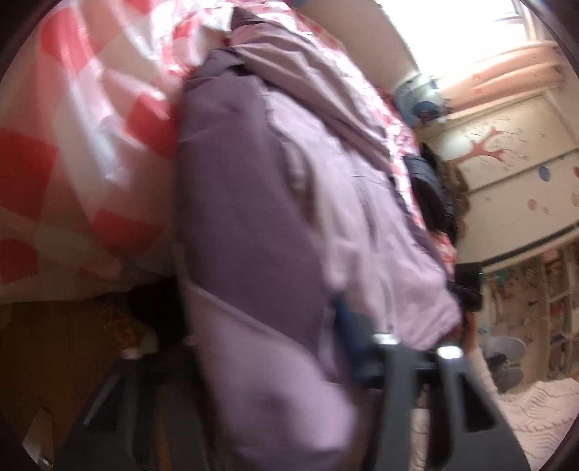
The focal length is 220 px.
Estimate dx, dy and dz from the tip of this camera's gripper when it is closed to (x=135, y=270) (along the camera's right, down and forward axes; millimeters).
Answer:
(-138, -12, 34)

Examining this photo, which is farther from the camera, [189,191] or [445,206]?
[445,206]

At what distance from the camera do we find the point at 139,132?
3.81 inches

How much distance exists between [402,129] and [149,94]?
4.398 ft

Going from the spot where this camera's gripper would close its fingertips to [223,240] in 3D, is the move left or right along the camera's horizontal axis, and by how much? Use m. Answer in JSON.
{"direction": "left", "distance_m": 0.025}

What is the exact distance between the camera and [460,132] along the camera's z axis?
1.397 meters

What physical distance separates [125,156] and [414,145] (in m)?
1.456

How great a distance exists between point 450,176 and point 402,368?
168.4cm

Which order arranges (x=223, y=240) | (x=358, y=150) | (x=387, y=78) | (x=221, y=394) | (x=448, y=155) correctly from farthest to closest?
(x=448, y=155), (x=387, y=78), (x=358, y=150), (x=223, y=240), (x=221, y=394)

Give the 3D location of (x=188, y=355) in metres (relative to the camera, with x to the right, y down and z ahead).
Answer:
(-0.037, 0.040, 0.068)

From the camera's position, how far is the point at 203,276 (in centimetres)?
7.6

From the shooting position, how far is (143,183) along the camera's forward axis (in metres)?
0.107

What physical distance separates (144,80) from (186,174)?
0.090 metres

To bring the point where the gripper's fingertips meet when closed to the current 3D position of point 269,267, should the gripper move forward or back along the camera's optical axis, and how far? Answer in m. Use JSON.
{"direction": "back", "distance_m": 0.048}

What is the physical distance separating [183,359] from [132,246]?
3.99 inches

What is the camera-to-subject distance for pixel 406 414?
0.042 m

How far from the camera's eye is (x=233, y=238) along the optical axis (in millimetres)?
82

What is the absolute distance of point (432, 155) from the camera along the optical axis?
4.198 ft

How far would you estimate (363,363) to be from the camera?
70mm

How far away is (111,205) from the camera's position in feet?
0.308

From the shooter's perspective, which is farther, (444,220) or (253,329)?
(444,220)

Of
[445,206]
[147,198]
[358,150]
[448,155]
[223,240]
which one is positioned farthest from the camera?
[448,155]

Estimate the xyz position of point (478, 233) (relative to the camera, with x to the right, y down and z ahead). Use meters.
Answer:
(1.449, -0.088, 1.273)

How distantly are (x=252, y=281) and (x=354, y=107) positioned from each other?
37.6 centimetres

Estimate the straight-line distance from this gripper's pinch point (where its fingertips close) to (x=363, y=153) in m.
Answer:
0.355

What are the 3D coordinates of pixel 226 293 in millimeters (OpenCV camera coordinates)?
(-22, 17, 75)

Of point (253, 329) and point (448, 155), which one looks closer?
point (253, 329)
